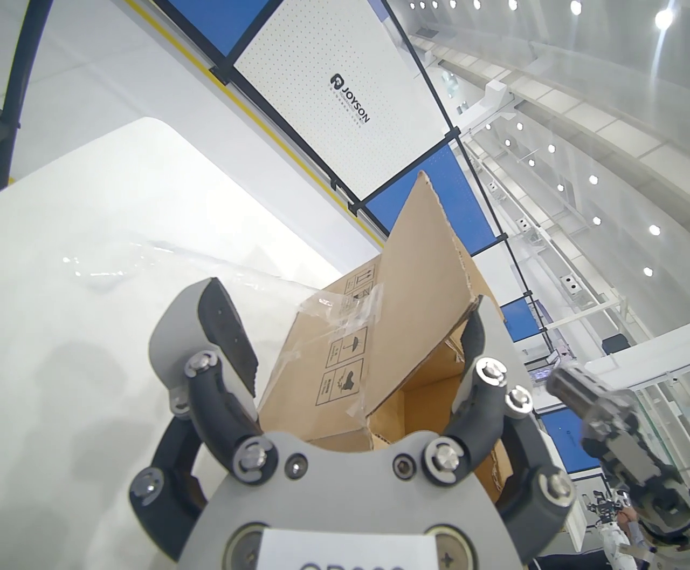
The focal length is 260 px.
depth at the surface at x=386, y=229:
2.813 meters.
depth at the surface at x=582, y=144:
6.146 meters.
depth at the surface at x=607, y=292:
6.036 meters.
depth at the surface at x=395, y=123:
2.028 meters.
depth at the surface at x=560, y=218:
7.013 meters.
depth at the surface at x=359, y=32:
1.579 meters.
